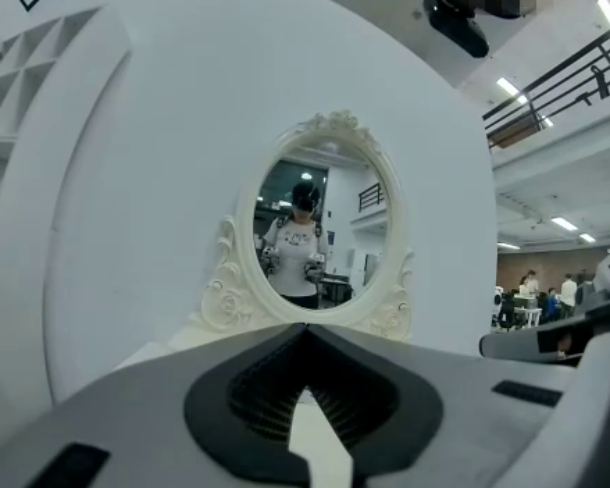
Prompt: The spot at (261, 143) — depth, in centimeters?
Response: 62.9

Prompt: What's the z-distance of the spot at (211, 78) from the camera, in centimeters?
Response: 61.2

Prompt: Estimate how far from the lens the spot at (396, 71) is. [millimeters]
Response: 767

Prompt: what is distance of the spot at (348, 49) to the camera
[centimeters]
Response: 71.8

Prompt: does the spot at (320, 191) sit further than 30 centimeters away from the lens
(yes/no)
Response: yes

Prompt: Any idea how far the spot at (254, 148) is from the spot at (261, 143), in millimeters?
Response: 28

